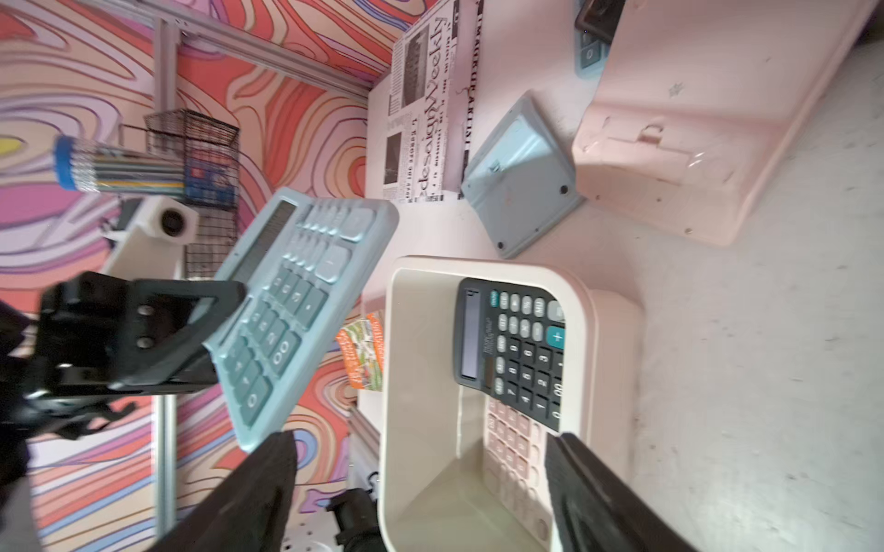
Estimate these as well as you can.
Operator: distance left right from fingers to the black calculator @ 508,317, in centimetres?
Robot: Right 8.3 cm
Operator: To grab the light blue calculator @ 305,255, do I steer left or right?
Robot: Left
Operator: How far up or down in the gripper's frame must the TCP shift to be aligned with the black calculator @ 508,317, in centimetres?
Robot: Down 9.4 cm
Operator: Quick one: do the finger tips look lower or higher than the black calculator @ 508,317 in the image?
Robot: Lower
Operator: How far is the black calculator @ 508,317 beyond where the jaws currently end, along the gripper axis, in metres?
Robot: 0.212 m
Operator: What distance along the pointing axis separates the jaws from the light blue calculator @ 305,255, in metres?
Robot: 0.105 m
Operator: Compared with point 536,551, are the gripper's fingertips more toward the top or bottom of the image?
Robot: Top
